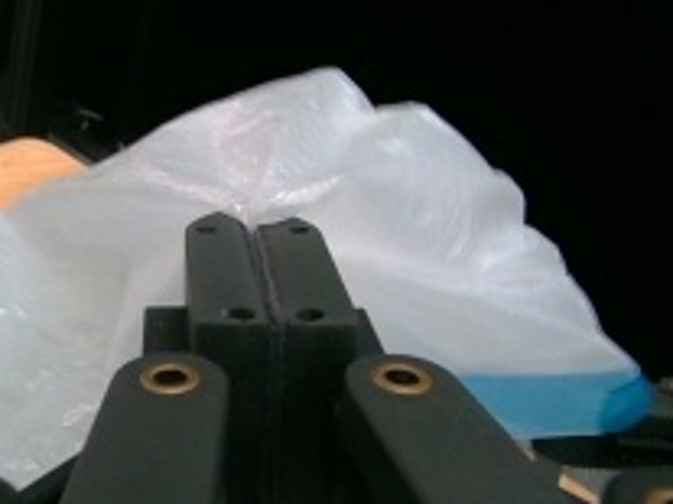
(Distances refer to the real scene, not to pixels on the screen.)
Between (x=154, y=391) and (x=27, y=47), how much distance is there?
1.62 m

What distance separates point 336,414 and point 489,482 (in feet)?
0.08

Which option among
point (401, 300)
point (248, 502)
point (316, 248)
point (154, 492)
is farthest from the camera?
point (401, 300)

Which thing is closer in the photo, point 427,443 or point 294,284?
point 427,443

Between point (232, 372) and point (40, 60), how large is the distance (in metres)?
1.62

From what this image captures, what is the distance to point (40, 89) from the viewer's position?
155.0 cm

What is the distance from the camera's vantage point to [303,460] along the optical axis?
90mm

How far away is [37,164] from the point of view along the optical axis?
1.957 feet

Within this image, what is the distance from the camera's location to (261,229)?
0.12 metres

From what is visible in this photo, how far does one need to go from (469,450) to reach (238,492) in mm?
35

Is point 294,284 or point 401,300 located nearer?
point 294,284

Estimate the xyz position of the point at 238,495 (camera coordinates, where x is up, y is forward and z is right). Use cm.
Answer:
(-3.2, 8.9, -1.3)

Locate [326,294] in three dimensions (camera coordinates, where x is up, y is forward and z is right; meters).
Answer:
(-0.006, 0.096, -0.002)

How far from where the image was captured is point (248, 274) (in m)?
0.10

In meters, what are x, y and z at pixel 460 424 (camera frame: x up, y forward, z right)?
(-0.017, 0.072, 0.012)

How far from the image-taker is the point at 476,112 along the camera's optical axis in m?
1.11

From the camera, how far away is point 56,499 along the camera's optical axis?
64 mm

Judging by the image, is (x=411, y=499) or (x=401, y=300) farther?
(x=401, y=300)

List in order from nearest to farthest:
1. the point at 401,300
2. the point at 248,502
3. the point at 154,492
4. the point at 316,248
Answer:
the point at 154,492 → the point at 248,502 → the point at 316,248 → the point at 401,300

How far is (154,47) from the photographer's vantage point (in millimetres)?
1491

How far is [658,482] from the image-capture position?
0.07 meters

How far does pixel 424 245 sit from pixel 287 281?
2.77 inches
